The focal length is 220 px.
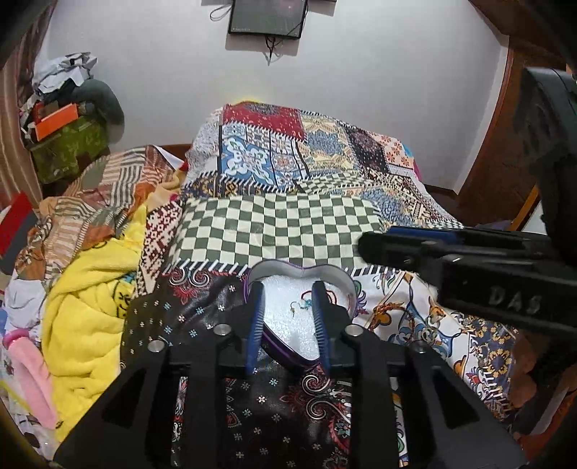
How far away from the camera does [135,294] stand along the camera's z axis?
209mm

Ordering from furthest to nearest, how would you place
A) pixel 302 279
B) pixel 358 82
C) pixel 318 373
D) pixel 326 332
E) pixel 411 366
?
pixel 358 82 → pixel 302 279 → pixel 318 373 → pixel 326 332 → pixel 411 366

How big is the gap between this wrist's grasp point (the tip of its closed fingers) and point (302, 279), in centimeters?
7.3

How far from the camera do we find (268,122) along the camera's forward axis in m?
0.559

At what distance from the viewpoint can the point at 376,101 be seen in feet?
4.081

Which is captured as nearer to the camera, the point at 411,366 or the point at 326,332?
the point at 411,366

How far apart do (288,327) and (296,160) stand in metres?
0.453

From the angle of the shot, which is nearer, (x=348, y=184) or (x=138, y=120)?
(x=348, y=184)

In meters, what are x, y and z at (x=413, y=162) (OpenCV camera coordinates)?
(0.481, -0.270, 0.736)

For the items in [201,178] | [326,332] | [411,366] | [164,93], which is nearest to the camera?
[411,366]

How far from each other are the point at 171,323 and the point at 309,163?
0.469m

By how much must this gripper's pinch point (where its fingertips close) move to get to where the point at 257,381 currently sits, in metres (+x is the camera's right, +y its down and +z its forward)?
(-0.025, 0.083, 0.014)

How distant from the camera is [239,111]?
0.546 meters

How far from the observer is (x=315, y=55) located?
99.7 centimetres

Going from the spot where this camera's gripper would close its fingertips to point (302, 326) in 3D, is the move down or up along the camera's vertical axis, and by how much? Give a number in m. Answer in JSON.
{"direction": "down", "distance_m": 0.042}

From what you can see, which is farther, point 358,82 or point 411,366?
point 358,82

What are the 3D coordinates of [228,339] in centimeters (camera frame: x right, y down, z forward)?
(-2.3, 4.1, 7.6)

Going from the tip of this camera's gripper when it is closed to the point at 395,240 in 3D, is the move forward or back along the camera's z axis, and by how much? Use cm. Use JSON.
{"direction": "back", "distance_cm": 2.1}

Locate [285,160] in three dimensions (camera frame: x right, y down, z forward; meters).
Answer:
(-0.010, -0.177, 0.529)

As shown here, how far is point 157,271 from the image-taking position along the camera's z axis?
0.214 metres

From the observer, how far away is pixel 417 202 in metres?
0.572

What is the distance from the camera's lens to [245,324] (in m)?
0.088

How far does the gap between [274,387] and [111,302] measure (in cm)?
23.5

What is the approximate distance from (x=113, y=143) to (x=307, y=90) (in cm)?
137.4

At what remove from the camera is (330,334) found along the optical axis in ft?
0.267

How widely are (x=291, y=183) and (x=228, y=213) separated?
0.875 feet

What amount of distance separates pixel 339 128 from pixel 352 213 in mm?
492
